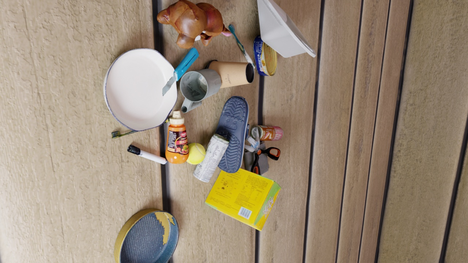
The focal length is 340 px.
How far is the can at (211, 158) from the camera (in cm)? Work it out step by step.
Opposite edges: (222, 136), (200, 180)
Real size across the view ~ 15.4 cm
Size in the image = sqrt((222 - 200)**2 + (180 - 136)**2) = 49 px
Depth = focal length * real size / size in the image = 340 * 15.4 / 49 = 106.9 cm
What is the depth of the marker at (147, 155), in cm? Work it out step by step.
Opposite edges: (128, 147), (166, 162)
Real size across the view ~ 11.2 cm
Size in the image = sqrt((166 - 128)**2 + (162 - 147)**2) = 41 px
Depth = focal length * real size / size in the image = 340 * 11.2 / 41 = 92.9 cm
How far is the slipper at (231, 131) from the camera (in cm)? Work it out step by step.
Opposite edges: (238, 96), (224, 171)
Real size across the view ~ 25.1 cm
Size in the image = sqrt((238 - 224)**2 + (171 - 96)**2) = 76 px
Depth = focal length * real size / size in the image = 340 * 25.1 / 76 = 112.3 cm
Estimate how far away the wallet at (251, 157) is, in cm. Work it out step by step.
Opposite edges: (262, 141), (262, 174)
Real size across the view ~ 12.7 cm
Size in the image = 174 - 141 = 33 px
Depth = focal length * real size / size in the image = 340 * 12.7 / 33 = 130.8 cm
